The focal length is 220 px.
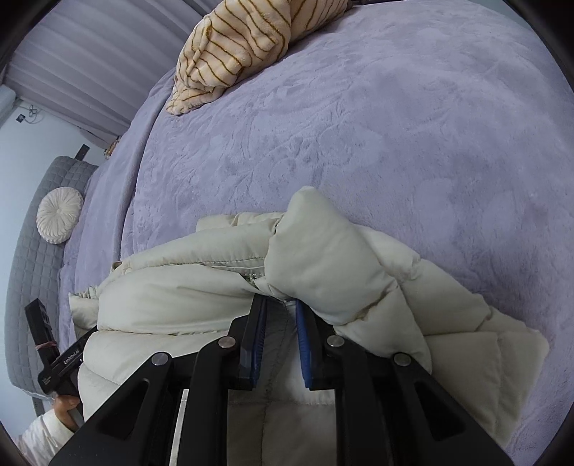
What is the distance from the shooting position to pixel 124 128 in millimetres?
1411

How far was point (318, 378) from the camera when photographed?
6.0 cm

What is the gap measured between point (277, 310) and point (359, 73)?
17.6 cm

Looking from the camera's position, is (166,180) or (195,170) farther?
(166,180)

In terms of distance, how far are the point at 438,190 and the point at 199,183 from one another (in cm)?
17.9

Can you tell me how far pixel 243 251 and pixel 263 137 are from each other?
9.3cm

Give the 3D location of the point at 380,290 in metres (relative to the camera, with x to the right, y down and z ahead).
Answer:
(0.034, 0.020, 0.073)

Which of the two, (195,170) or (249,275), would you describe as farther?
(195,170)

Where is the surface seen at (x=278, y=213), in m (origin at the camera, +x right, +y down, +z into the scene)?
(-0.005, -0.011, 0.123)

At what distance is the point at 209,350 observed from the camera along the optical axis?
0.223 ft

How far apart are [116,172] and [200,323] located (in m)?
0.57

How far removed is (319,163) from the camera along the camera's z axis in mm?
121

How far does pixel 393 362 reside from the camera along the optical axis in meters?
0.06

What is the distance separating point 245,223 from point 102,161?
7.441 feet

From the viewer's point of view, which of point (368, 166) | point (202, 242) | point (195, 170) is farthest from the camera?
point (195, 170)

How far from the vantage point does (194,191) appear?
18.1 centimetres

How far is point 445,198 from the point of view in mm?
78

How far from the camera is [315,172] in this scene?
12.1 cm

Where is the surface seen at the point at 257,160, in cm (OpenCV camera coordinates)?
(-2.1, -5.2, 15.0)

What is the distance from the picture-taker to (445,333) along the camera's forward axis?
6.5 cm

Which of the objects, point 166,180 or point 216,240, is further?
point 166,180

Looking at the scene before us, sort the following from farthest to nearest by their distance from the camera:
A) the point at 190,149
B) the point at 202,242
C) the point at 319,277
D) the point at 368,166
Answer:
the point at 190,149
the point at 202,242
the point at 368,166
the point at 319,277

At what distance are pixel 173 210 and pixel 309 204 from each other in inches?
6.25
